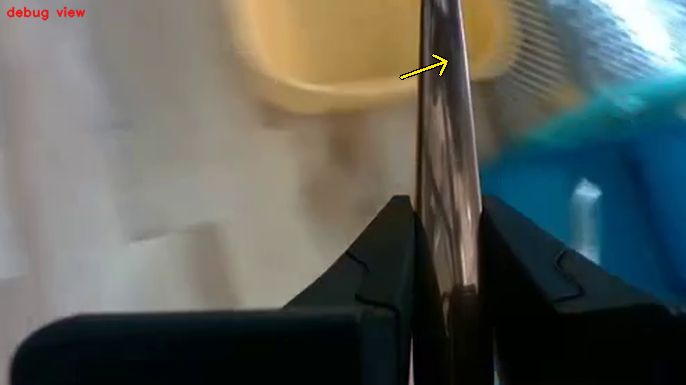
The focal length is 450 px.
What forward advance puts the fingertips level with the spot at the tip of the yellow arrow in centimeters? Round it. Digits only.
1
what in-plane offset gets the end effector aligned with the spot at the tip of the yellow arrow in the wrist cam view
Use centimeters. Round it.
left 0 / up 4
